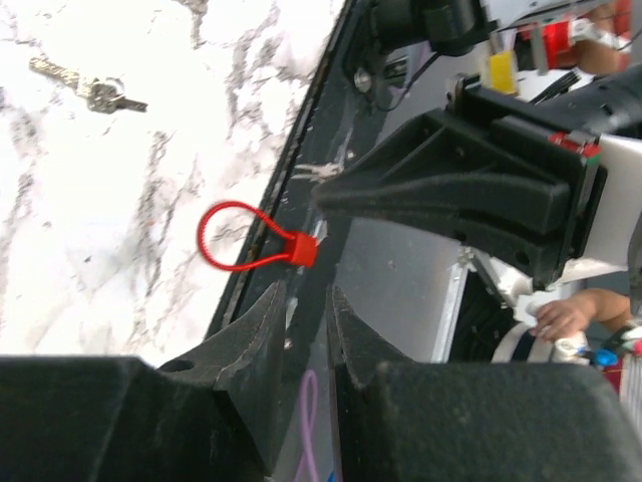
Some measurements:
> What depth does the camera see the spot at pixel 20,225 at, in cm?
23.4
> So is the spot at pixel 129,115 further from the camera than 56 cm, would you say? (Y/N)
N
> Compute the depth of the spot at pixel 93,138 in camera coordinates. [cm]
26.3
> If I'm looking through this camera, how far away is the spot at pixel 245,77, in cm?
36.0
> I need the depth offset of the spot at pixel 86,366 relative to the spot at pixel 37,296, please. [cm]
-21.1
